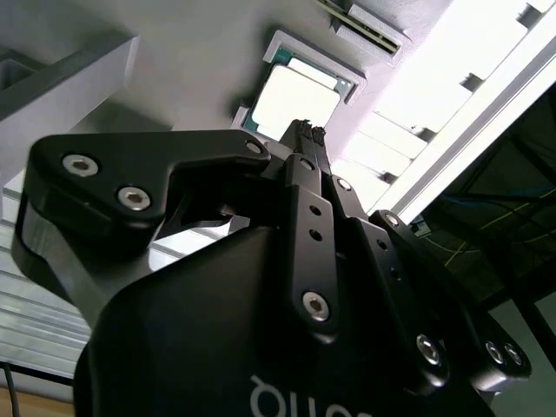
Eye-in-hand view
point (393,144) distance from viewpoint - 23.6 centimetres
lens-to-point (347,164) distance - 24.7 centimetres
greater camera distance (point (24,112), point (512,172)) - point (512,172)
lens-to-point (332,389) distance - 6.5 centimetres
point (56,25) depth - 19.3 centimetres
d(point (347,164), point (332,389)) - 19.8 centimetres
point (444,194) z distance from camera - 120.1 centimetres
